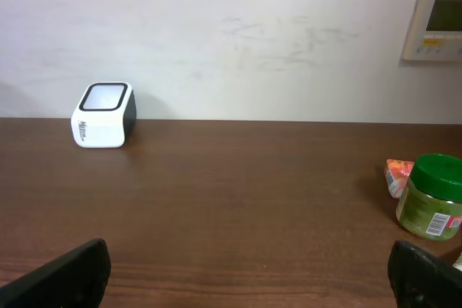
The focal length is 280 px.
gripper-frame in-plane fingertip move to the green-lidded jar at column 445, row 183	right: 0.205 meters and down: 0.075 meters
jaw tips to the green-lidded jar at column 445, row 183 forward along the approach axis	0.176 meters
